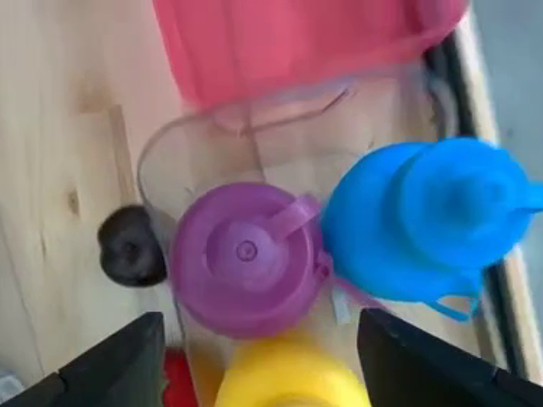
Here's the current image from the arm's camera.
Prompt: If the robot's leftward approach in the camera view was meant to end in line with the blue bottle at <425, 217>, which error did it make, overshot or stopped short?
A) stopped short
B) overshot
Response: B) overshot

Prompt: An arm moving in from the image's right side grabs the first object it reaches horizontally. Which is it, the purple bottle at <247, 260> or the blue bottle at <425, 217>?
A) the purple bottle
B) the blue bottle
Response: B) the blue bottle

